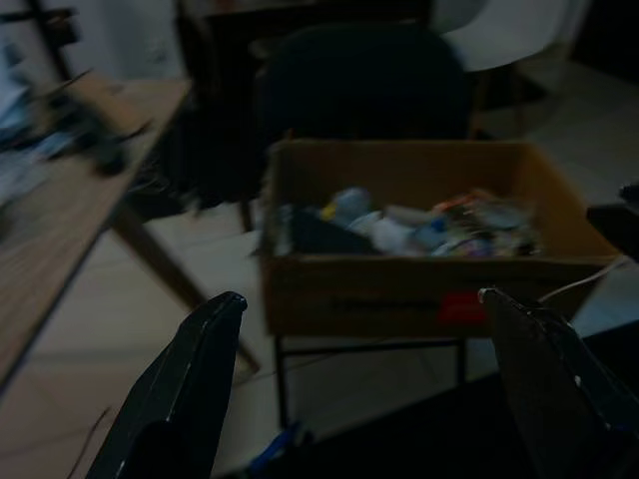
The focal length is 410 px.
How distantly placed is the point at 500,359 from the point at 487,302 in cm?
1.5

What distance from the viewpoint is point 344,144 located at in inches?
29.32

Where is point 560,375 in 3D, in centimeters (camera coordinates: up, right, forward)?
(-2.5, 4.3, 7.6)

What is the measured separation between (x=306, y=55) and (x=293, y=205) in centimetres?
28.1

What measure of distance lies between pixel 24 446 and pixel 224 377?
1.06 metres

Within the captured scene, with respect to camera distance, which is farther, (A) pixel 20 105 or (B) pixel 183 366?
(A) pixel 20 105

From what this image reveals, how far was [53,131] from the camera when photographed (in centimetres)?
42.9

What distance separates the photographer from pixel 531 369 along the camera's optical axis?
0.281ft

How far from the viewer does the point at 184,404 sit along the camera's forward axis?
7.1 cm

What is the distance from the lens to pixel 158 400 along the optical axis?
6.9cm

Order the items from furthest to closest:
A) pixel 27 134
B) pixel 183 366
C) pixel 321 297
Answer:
pixel 321 297 → pixel 27 134 → pixel 183 366

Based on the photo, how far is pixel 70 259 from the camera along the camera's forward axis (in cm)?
30.9

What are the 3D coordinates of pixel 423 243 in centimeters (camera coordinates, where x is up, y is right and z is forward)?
(-0.9, 15.9, 66.5)

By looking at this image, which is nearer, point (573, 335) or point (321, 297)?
point (573, 335)

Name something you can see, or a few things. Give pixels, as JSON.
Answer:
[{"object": "cardboard box", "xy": [419, 249]}]

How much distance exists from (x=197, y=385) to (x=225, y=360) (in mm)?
16

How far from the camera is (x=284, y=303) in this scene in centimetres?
55.6

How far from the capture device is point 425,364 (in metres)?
0.98
